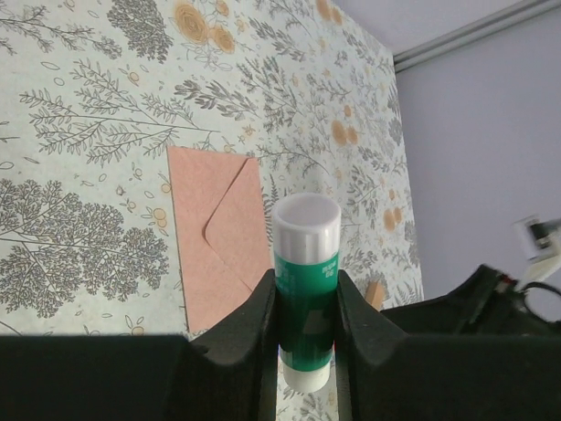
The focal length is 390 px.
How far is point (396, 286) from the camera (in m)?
0.66
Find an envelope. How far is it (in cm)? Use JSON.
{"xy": [213, 178], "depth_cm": 37.6}
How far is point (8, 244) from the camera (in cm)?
24.1
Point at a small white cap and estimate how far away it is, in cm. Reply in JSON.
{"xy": [304, 381], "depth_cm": 13.0}
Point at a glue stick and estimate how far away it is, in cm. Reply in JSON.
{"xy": [304, 214], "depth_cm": 10.8}
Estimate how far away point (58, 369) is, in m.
0.03
